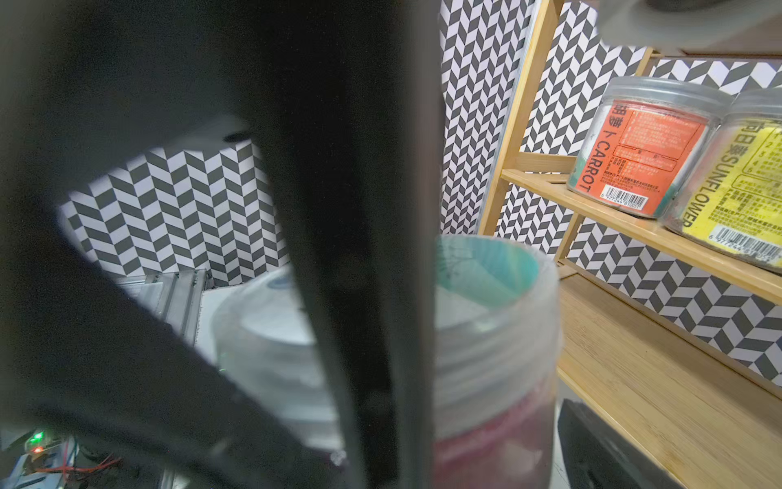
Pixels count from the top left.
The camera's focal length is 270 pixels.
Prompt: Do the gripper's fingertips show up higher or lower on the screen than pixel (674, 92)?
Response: lower

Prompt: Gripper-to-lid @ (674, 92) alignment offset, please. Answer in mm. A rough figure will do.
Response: right: 171 mm, up: 99 mm

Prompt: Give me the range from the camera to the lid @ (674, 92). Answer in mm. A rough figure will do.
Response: roughly 181 mm

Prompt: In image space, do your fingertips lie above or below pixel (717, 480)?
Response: above

